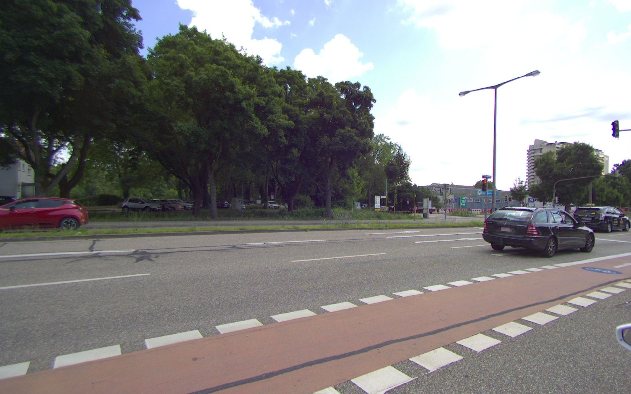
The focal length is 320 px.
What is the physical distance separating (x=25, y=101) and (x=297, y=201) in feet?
110

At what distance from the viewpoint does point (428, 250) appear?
31.2 ft

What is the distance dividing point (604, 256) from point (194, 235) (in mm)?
12708

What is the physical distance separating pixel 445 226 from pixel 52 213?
19.0 meters

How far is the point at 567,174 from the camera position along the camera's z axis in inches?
2030

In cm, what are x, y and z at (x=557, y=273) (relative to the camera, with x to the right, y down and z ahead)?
(499, 149, 675)

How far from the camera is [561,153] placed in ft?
179

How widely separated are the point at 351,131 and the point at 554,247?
16.9 meters

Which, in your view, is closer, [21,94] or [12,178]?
[21,94]

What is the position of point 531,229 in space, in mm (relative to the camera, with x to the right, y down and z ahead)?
(5882, 781, 8908)

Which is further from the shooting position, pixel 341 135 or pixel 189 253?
pixel 341 135

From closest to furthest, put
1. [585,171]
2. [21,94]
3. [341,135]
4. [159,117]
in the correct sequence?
[21,94] < [159,117] < [341,135] < [585,171]

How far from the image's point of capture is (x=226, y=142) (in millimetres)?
22106

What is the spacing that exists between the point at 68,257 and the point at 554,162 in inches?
2588

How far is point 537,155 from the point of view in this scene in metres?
55.0

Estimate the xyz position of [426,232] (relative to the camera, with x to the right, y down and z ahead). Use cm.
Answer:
(484, 143, 1436)

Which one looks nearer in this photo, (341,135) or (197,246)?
(197,246)

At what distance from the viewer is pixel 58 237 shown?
998 cm

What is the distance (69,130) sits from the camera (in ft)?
65.4

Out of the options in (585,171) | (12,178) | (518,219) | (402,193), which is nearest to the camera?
(518,219)

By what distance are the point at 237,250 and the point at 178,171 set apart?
25311 millimetres

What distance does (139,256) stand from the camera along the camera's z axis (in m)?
7.40

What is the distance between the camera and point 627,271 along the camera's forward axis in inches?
287
